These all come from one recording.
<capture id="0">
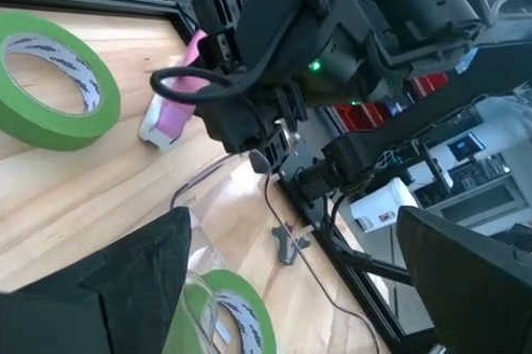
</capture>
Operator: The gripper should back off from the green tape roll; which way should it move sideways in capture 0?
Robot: Right
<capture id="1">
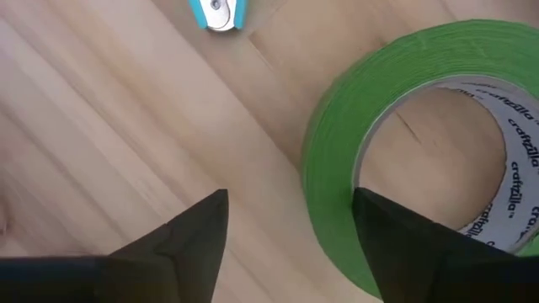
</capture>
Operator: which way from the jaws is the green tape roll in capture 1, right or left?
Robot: Right
